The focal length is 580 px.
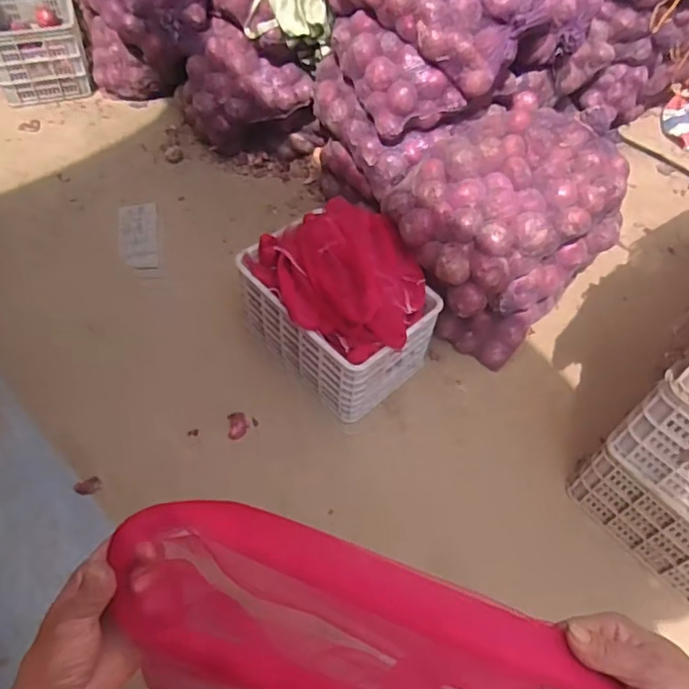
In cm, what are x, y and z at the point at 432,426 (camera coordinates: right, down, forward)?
(25.6, 23.9, 168.7)

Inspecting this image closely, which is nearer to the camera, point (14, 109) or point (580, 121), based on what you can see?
point (580, 121)

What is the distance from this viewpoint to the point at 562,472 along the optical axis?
160.3 cm

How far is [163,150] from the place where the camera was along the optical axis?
2.22 metres

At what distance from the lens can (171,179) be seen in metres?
2.14

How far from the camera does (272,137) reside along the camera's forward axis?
2238mm

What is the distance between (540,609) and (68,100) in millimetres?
2415

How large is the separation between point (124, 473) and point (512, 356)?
1154 mm

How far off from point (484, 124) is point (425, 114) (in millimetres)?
165

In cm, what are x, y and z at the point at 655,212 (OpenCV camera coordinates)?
(116.2, -49.4, 216.8)

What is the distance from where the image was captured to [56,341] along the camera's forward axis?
5.806 ft

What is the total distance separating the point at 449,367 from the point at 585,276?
2.016 ft

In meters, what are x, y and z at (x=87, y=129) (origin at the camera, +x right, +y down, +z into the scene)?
(-0.985, -0.824, 2.220)

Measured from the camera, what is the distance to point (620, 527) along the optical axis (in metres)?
1.45

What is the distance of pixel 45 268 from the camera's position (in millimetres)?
1913

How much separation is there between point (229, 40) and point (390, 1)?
71.8cm

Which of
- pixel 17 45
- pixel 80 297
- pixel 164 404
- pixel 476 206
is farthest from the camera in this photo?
pixel 17 45

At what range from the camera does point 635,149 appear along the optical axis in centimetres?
235.8

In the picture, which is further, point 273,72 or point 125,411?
point 273,72

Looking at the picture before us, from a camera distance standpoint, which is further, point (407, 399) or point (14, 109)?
point (14, 109)

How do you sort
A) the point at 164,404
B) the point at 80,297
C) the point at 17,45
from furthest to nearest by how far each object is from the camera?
the point at 17,45, the point at 80,297, the point at 164,404

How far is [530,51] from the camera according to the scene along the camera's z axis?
166.9 centimetres

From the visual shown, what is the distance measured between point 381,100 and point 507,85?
0.39m
